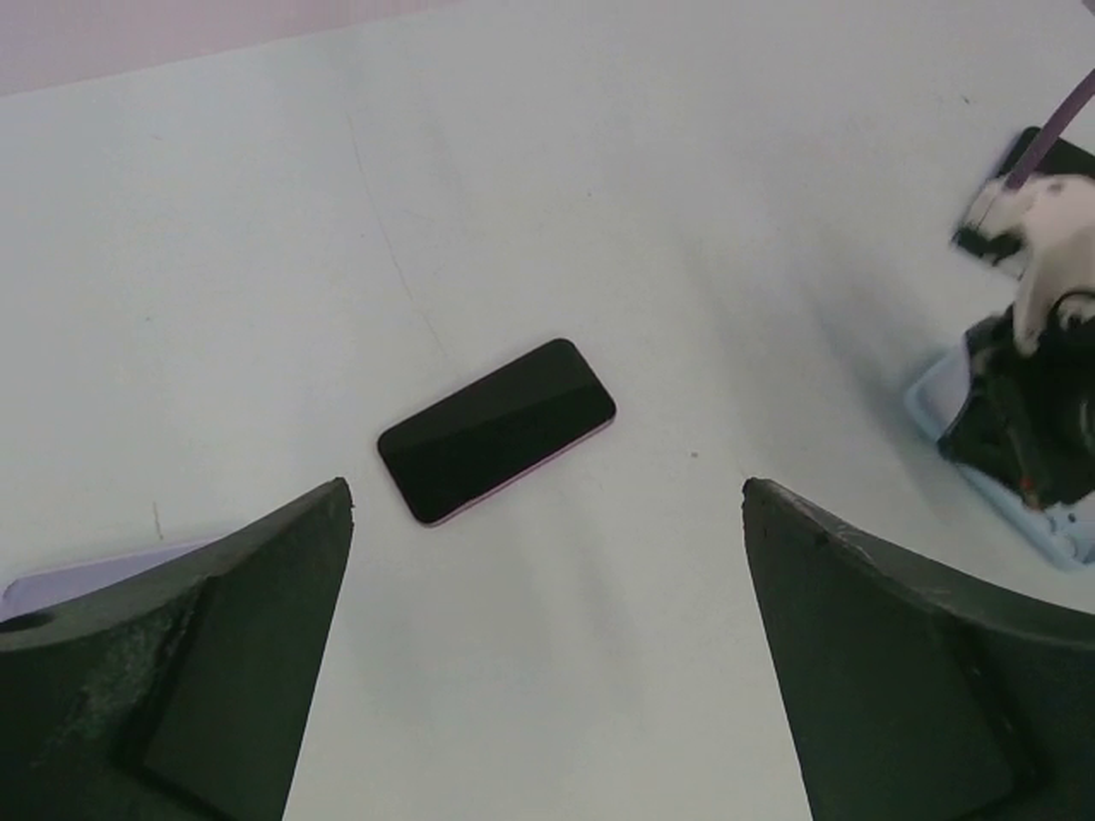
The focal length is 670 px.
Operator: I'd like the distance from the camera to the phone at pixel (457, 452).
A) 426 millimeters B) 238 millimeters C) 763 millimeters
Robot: A)
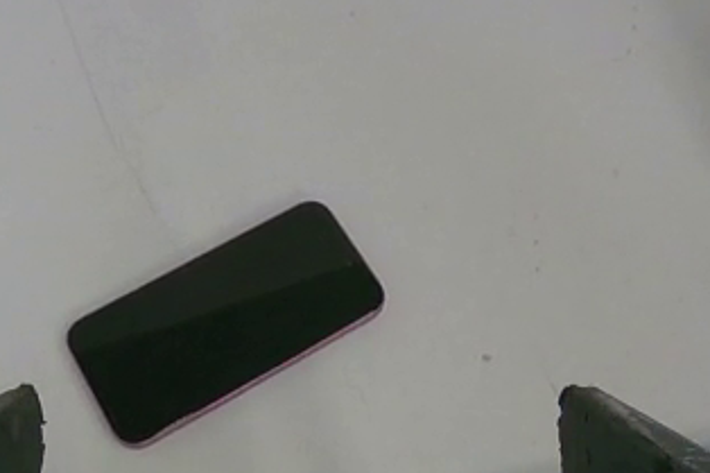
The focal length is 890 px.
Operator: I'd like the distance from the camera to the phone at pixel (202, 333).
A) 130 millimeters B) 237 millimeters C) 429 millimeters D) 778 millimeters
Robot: C)
